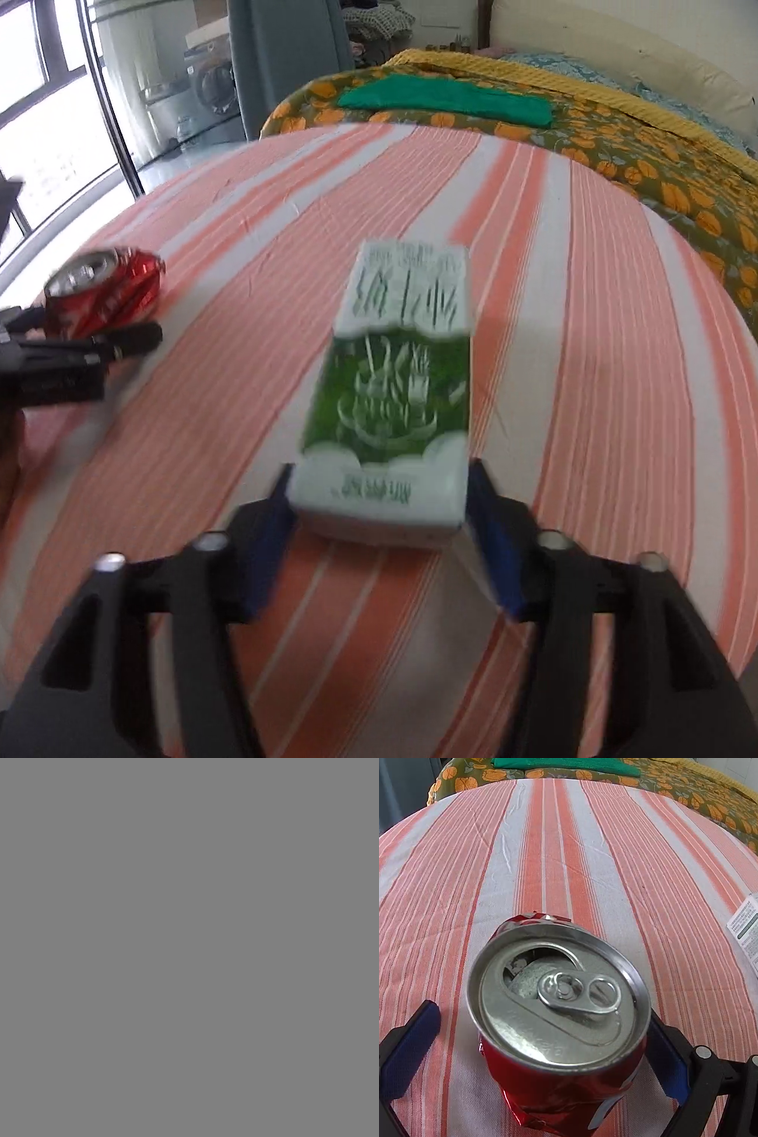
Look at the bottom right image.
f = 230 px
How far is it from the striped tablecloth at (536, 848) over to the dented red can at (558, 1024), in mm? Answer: 172 millimetres
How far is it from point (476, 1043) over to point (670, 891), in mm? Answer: 183 millimetres
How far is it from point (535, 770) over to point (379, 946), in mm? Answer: 444 millimetres
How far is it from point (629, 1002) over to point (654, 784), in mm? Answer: 527 millimetres
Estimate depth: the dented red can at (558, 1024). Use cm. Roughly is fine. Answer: 6 centimetres
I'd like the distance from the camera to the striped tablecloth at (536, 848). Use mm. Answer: 191 millimetres
